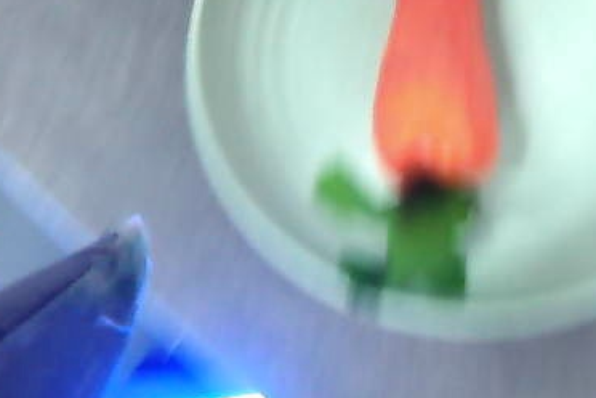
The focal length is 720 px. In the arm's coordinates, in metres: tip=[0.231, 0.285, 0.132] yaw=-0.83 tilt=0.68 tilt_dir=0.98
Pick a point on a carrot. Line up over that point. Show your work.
Carrot: pixel (436, 114)
Going straight down, the gripper lands at: (461, 280)
Error right in the image: about -0.003 m
Error up in the image: about 0.046 m
Image right, in the arm's axes = (cos(yaw), sin(yaw)) = (cos(-0.83), sin(-0.83)) = (0.675, -0.738)
Image up, in the arm's axes = (-sin(yaw), cos(yaw)) = (0.738, 0.675)
Move = error right * image right + error up * image up = -0.003 * (0.675, -0.738) + 0.046 * (0.738, 0.675) = (0.032, 0.033) m
Target = tip + move = (0.231, 0.285) + (0.032, 0.033) = (0.263, 0.318) m
Length of the move = sqrt(0.032^2 + 0.033^2) = 0.046 m
Lined up to begin with (within 0.02 m)? 0.046 >= 0.02, so no
